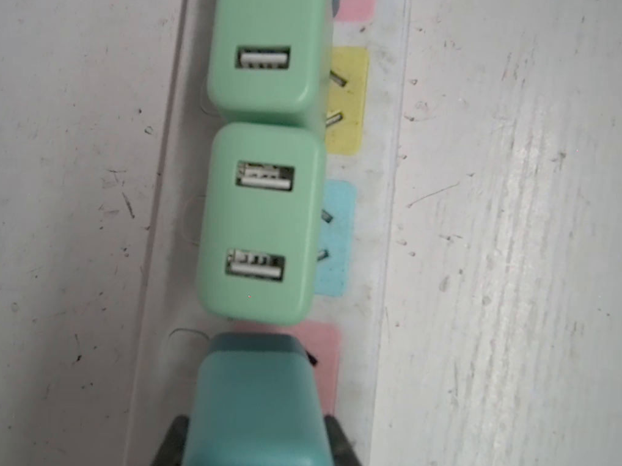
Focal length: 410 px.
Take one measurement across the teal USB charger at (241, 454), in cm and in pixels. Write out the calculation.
Physical size ~ 2.5 cm
Edges: (183, 454), (332, 455)
Apparent size = sqrt((332 - 183)**2 + (455 - 454)**2) = 149 px
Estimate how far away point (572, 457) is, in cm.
13.7
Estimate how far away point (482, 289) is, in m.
0.148
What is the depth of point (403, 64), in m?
0.134
